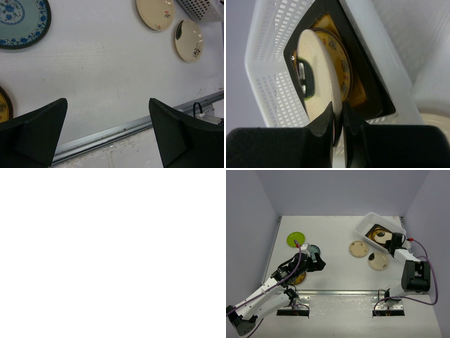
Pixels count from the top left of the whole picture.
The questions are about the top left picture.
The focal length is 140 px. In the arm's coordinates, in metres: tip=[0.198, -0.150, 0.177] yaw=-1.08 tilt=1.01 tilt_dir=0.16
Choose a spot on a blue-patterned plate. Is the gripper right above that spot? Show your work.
Blue-patterned plate: at (19, 21)
Spot straight below the gripper: (74, 96)
Error right in the picture ≈ -0.108 m
Error up in the picture ≈ 0.148 m
Picture right, in the arm's axes = (cos(yaw), sin(yaw)) = (cos(-1.08), sin(-1.08)) = (0.471, -0.882)
Picture up, in the arm's axes = (-sin(yaw), cos(yaw)) = (0.882, 0.471)
Move = error right * picture right + error up * picture up = -0.108 * (0.471, -0.882) + 0.148 * (0.882, 0.471) = (0.080, 0.165) m
Goal = tip + move = (0.198, -0.150) + (0.080, 0.165) = (0.278, 0.015) m
Distance to move = sqrt(0.080^2 + 0.165^2) = 0.183 m
Lined up (within 0.02 m)? 0.183 >= 0.02, so no
